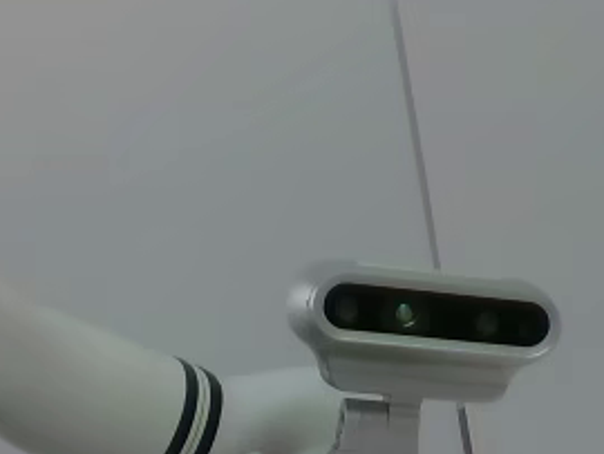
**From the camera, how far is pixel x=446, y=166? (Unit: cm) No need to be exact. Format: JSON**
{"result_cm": 84}

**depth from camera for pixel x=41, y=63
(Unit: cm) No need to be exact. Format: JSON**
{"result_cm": 85}

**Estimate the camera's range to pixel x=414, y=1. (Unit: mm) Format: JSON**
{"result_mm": 845}

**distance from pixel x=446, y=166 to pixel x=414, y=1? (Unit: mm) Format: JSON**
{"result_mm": 104}

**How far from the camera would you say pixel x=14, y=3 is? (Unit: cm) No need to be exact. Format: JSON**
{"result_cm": 85}

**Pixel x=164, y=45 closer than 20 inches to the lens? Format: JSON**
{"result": false}

